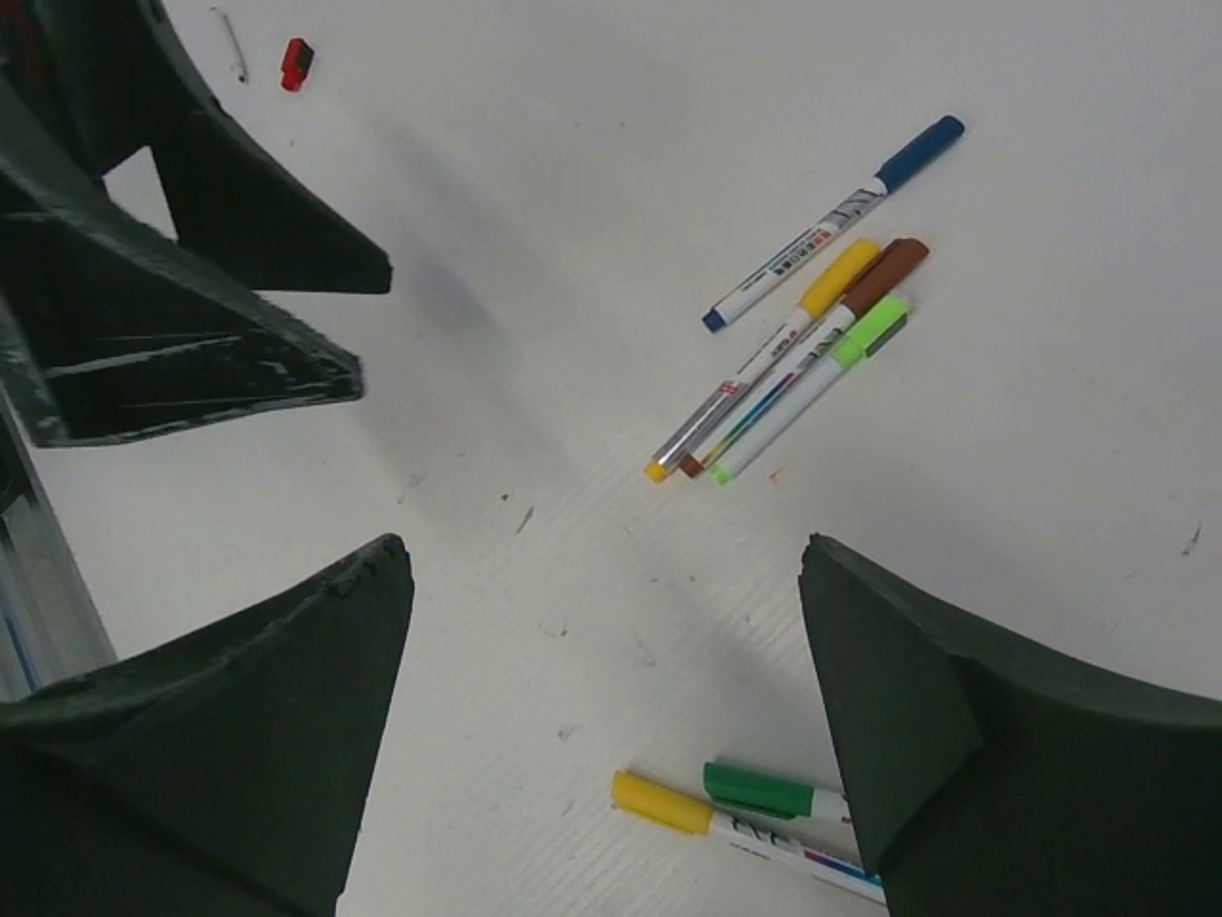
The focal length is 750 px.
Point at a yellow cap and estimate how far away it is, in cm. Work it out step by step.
Position in the image: (655, 803)
Edges: (614, 787), (709, 823)
Apparent size = √((709 - 614)² + (823 - 787)²) = 102 px
Real size ≈ 4.0 cm
Depth = focal length × real size / apparent size = 750 × 4.0 / 102 = 29.4 cm
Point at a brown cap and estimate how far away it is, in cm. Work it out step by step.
Position in the image: (902, 256)
Edges: (851, 308), (917, 241)
Apparent size = √((917 - 851)² + (308 - 241)²) = 94 px
Real size ≈ 3.9 cm
Depth = focal length × real size / apparent size = 750 × 3.9 / 94 = 31.1 cm
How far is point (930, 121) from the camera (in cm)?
33.9
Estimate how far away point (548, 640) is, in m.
0.335
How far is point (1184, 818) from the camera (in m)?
0.055
